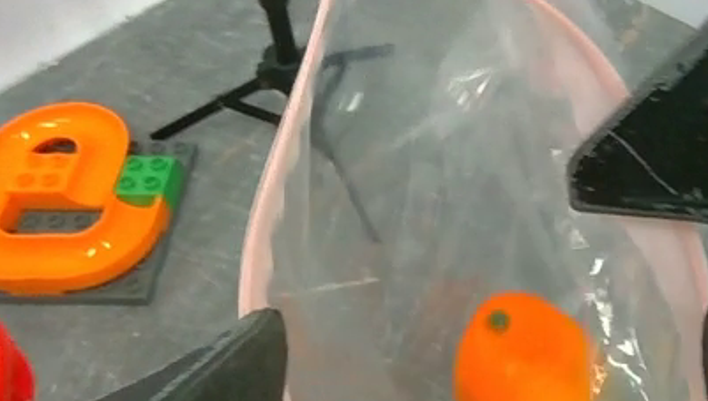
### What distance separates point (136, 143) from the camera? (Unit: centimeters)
approximately 56.4 centimeters

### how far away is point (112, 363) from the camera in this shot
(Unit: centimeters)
approximately 46.8 centimeters

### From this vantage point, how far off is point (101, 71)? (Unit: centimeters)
approximately 63.4 centimeters

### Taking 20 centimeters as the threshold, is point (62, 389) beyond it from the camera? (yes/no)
yes

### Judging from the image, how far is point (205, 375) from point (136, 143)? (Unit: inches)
approximately 18.5 inches

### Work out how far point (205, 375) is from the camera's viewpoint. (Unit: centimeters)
approximately 11.4 centimeters

